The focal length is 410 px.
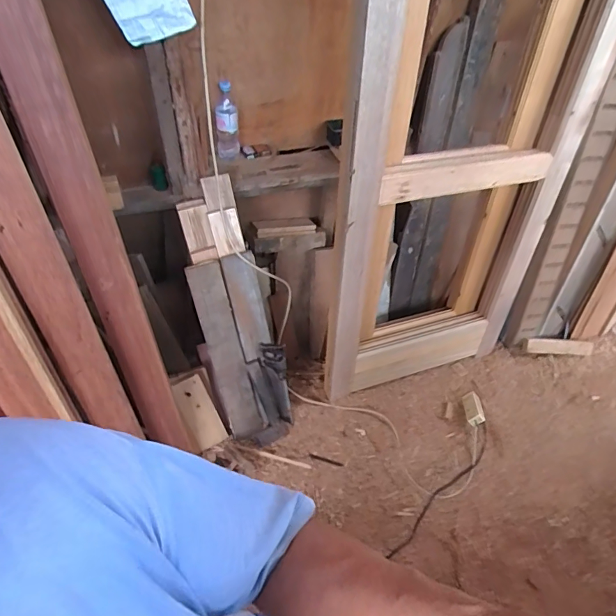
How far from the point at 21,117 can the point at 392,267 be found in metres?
1.370

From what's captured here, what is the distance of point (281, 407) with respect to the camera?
5.016ft

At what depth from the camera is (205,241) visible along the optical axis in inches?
52.16

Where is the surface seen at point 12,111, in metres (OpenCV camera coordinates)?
(-0.579, -0.385, 0.797)

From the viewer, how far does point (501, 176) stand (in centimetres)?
122.7

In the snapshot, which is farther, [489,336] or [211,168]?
[489,336]

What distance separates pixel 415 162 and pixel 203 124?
0.645 meters

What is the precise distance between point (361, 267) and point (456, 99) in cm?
70.7

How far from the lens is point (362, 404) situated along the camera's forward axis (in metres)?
1.605

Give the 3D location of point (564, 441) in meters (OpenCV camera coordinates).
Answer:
(1.037, 0.539, 1.642)

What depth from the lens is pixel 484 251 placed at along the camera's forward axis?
160.5 cm

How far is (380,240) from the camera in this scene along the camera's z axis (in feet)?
4.195

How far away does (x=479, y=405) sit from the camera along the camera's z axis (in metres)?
1.620

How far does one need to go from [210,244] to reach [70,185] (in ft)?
1.587

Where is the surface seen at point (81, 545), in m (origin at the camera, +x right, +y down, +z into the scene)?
(-0.108, 0.114, 0.194)

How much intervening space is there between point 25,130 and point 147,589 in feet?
3.041

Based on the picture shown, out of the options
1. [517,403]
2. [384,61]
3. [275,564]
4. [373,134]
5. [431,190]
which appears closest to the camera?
[275,564]

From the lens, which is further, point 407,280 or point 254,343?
point 407,280

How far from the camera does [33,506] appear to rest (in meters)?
0.184

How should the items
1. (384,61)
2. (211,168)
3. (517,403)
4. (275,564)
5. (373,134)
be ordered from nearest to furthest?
(275,564)
(384,61)
(373,134)
(211,168)
(517,403)

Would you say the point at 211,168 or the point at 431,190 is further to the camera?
the point at 211,168

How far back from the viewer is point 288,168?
55.76 inches

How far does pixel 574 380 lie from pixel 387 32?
1.667 m
